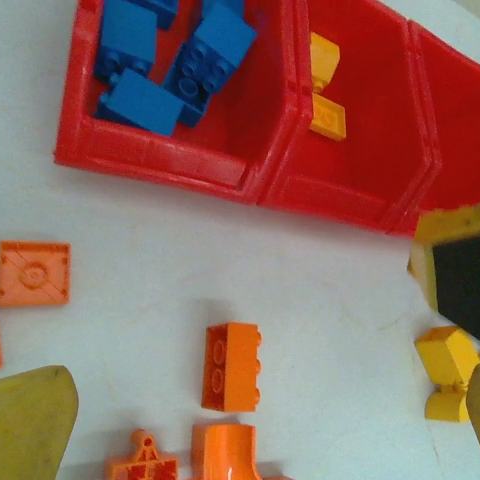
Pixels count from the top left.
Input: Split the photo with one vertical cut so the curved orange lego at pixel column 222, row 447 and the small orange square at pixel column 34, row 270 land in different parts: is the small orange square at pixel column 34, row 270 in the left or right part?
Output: left
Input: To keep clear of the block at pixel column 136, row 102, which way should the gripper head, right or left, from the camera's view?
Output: right
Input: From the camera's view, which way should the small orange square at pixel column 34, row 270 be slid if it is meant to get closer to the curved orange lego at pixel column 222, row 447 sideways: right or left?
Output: right
